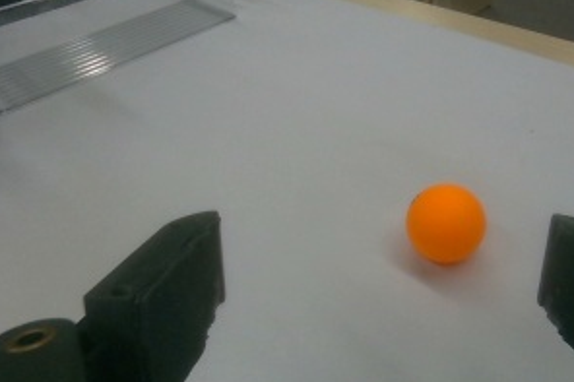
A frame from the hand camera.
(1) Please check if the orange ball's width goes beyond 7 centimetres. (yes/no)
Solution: no
